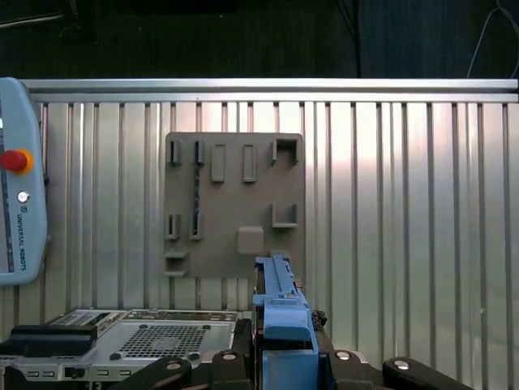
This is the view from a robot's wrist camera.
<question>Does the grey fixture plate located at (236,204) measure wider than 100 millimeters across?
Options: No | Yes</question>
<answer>Yes</answer>
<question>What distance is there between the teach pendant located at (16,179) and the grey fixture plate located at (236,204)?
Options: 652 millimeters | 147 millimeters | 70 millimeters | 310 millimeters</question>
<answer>310 millimeters</answer>
